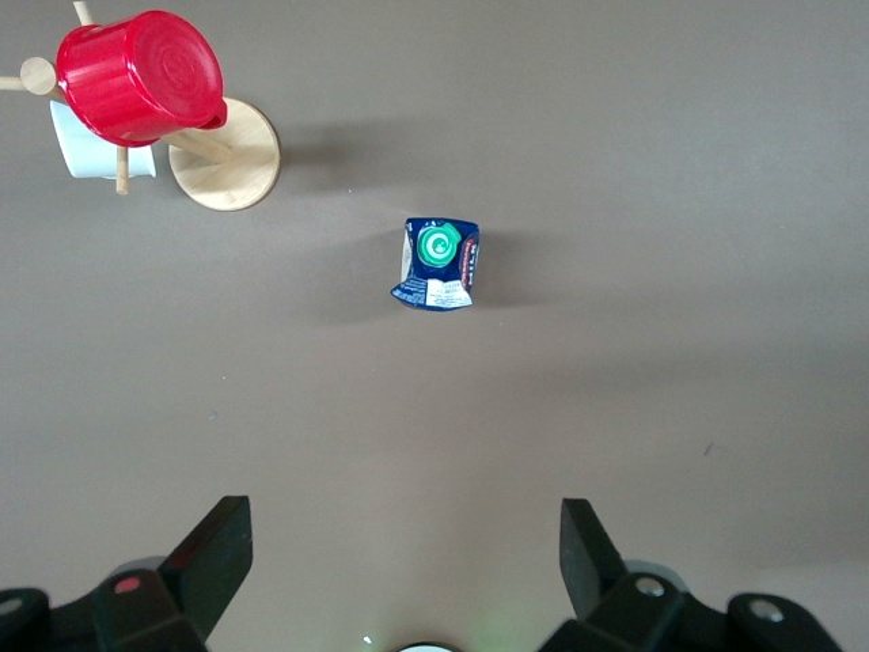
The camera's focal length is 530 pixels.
Does aligning the hand with the cup at pixel <91, 156> involve moving right? Return a boolean. -> false
how much further does the gripper need to advance to be level with the cup at pixel <91, 156> -> approx. 28.8 cm
